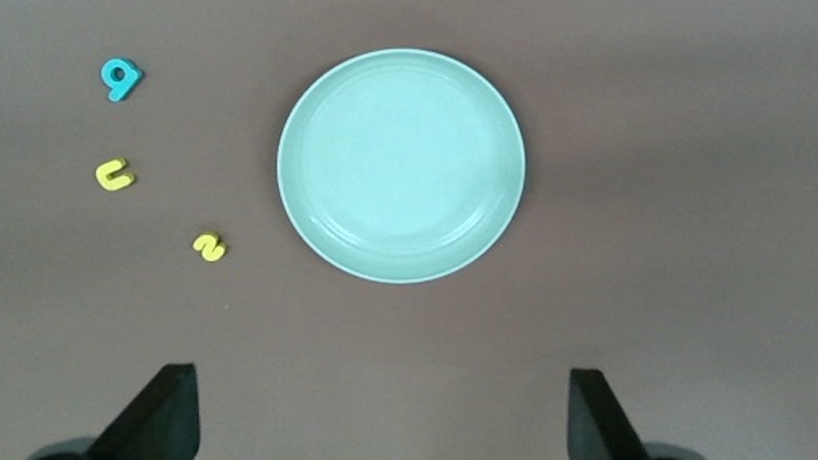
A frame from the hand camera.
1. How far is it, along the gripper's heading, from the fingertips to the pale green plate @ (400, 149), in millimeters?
That'd be 365 mm.
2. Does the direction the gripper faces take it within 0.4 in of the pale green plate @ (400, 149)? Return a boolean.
false
